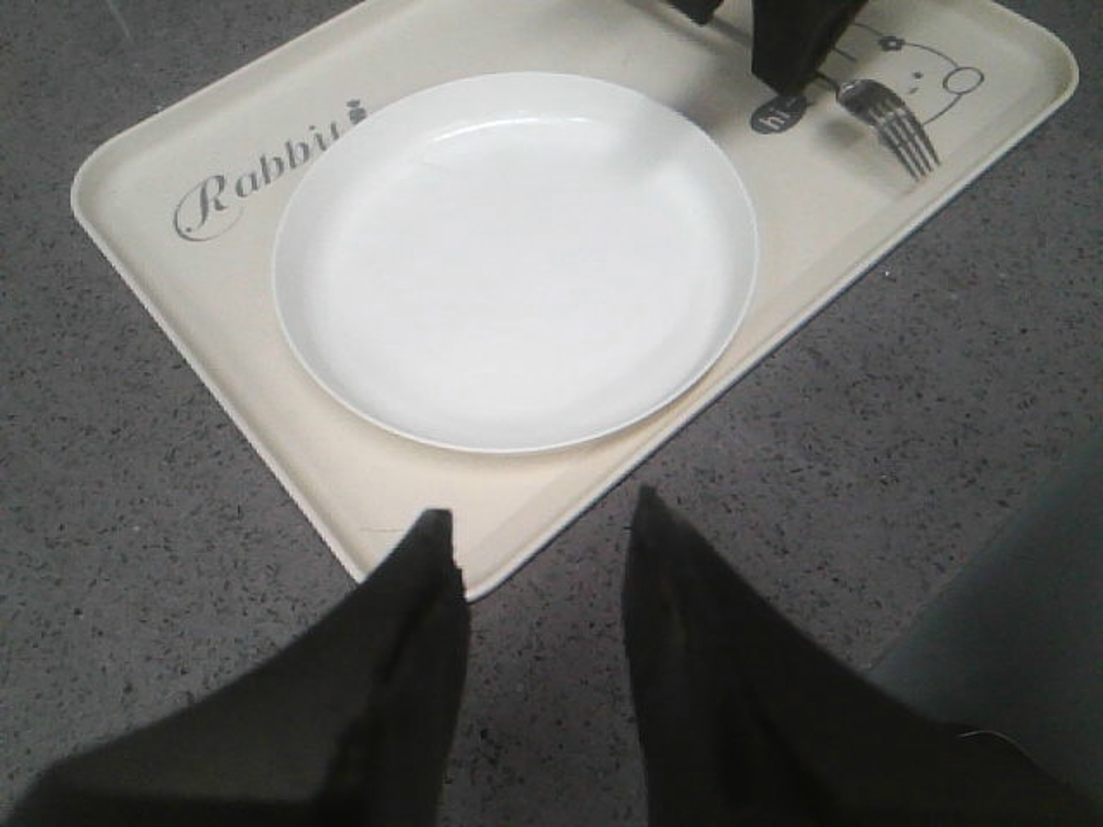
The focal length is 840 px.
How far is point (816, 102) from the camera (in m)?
0.380
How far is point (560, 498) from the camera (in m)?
0.287
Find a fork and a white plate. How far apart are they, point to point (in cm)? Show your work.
Fork: pixel (867, 99), depth: about 35.6 cm
White plate: pixel (514, 262), depth: about 33.9 cm
Difference across the image: about 16.3 cm
Depth difference = 35.6 - 33.9 = 1.7 cm
Total distance = sqrt(difference across the image^2 + depth difference^2) = sqrt(16.3^2 + 1.7^2) = 16.4 cm
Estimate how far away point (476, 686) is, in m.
0.258
